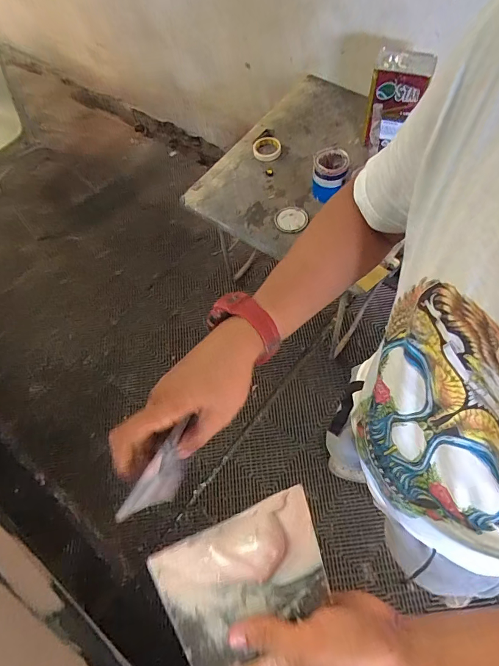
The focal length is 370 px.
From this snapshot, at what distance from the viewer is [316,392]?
152.9 cm

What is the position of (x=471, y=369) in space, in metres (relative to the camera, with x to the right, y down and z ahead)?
(0.165, 0.026, 0.266)

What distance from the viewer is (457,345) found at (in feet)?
0.883

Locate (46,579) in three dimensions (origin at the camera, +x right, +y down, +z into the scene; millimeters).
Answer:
(-539, 657, 1055)

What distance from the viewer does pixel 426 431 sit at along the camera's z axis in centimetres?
33.5

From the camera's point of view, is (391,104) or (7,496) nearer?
(391,104)

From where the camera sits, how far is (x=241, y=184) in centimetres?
122.4

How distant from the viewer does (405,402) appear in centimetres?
35.2

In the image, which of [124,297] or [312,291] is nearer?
[312,291]

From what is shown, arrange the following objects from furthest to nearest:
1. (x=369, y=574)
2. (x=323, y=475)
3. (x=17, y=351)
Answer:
(x=17, y=351), (x=323, y=475), (x=369, y=574)

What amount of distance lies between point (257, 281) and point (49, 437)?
1134 millimetres

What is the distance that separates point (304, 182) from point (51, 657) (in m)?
1.371

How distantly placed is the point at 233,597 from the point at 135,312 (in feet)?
5.362

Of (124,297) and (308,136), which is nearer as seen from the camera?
(308,136)

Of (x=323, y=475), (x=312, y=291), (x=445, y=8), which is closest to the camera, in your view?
(x=312, y=291)

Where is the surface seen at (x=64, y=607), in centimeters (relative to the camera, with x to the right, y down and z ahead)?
(-46.3, 69.3, 99.3)

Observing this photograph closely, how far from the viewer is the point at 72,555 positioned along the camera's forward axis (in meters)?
1.370

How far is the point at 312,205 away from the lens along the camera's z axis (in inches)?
45.36

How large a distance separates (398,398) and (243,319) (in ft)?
0.567

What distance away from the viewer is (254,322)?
0.372m

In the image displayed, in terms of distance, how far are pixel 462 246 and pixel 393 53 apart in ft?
3.683

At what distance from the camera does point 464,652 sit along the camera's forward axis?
267mm

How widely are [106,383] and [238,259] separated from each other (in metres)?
0.826
